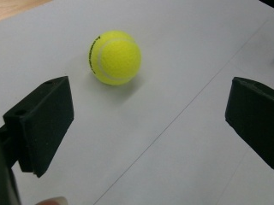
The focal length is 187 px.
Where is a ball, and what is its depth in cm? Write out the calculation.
Pixel: (115, 58)
Edges: (114, 30), (114, 85)
Apparent size = 85 − 30 = 55 px
Physical size ≈ 6.4 cm
Depth = focal length × physical size ÷ apparent size = 187 × 6.4 ÷ 55 = 21.8 cm
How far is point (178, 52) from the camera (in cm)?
30.8
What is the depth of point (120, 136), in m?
0.218
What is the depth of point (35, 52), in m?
0.265
